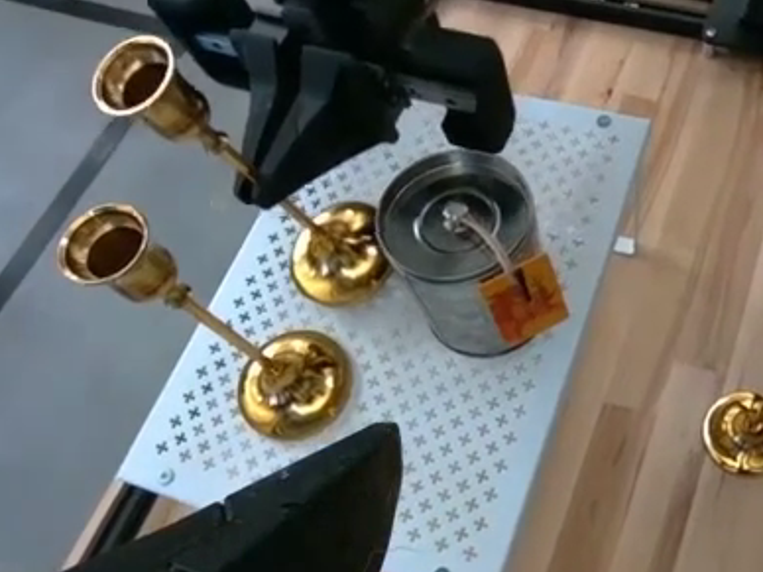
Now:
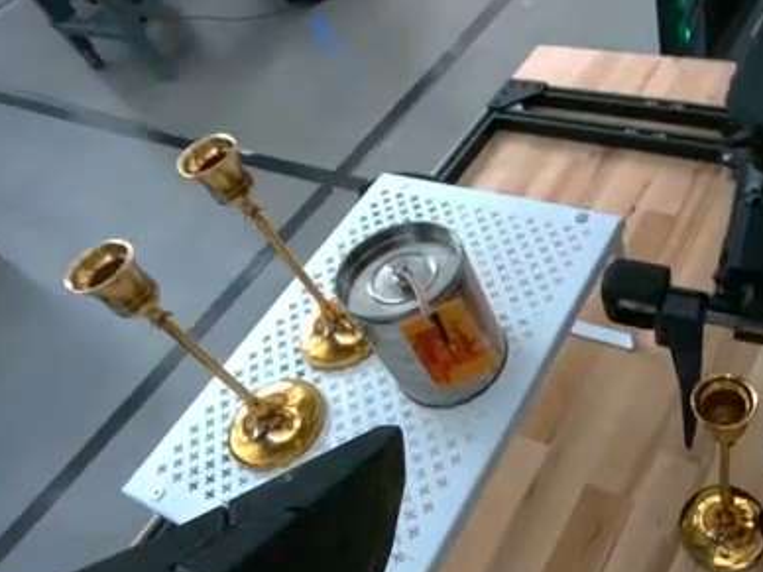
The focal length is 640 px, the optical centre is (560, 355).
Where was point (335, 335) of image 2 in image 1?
[341, 270]
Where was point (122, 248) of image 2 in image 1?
[128, 216]
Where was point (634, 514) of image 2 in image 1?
[657, 427]
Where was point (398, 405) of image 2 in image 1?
[436, 355]
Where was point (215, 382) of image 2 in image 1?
[198, 338]
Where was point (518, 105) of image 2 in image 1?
out of view
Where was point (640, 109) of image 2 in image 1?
out of view
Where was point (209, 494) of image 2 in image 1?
[232, 472]
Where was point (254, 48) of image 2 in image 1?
out of view
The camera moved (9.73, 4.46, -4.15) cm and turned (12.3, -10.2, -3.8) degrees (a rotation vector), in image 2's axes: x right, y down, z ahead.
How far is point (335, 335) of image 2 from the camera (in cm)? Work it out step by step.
In image 1: (341, 270)
Lens distortion: small
Without the rotation = (341, 270) rotated by (-12.3, 10.2, 3.8) degrees = (465, 399)
Parallax in x = 465 − 335 = 130 px
Pixels from centre = 465 − 560 = -95 px
Depth = (focal length × move right − pixels from centre × move ahead) ÷ parallax = (640 × 9.73 − (-95) × (-4.15)) ÷ 130 = (6227.2 − 394.25) ÷ 130 = 5832.95 ÷ 130 = 44.9 cm
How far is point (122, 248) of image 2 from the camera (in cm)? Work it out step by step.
In image 1: (128, 216)
Lens distortion: small
Without the rotation = (128, 216) rotated by (-12.3, 10.2, 3.8) degrees = (290, 341)
Parallax in x = 290 − 122 = 168 px
Pixels from centre = 290 − 560 = -270 px
Depth = (focal length × move right − pixels from centre × move ahead) ÷ parallax = (640 × 9.73 − (-270) × (-4.15)) ÷ 168 = (6227.2 − 1120.5) ÷ 168 = 5106.7 ÷ 168 = 30.4 cm
